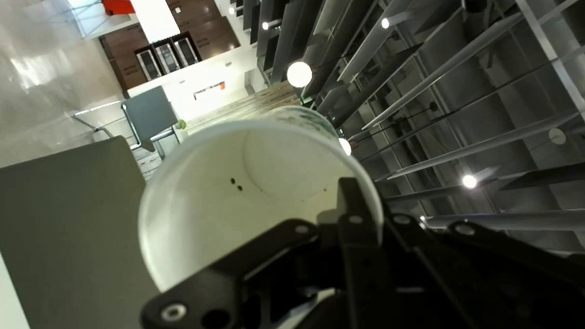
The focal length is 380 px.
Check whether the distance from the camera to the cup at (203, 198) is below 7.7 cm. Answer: no
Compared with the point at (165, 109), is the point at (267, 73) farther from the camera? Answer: yes
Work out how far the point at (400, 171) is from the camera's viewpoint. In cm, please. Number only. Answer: 408
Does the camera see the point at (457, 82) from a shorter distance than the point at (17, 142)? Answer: no
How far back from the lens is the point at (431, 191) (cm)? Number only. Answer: 387
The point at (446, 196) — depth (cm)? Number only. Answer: 385
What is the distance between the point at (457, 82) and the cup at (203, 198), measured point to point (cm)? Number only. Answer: 334
